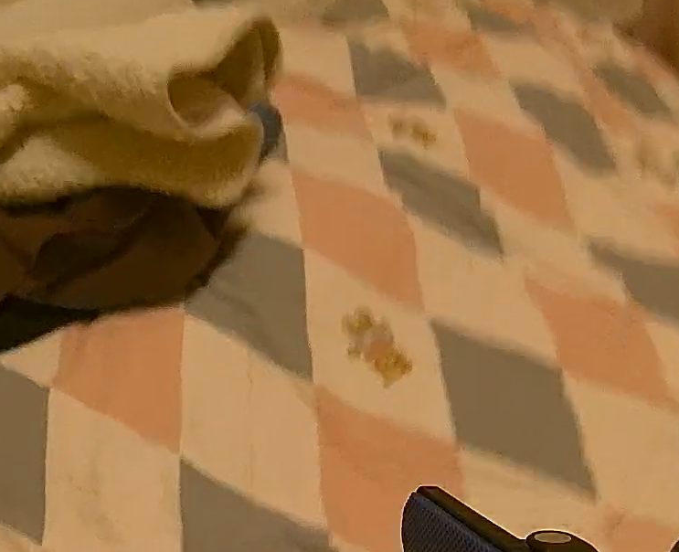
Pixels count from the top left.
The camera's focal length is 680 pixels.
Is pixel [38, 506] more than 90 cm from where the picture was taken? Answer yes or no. no
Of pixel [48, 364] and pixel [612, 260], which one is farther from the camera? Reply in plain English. Pixel [612, 260] is the more distant one.
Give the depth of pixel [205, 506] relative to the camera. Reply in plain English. Approximately 50.4 cm.
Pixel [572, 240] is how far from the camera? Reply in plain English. Approximately 76.9 cm.
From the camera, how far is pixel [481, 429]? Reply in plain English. 57.2 cm or so.
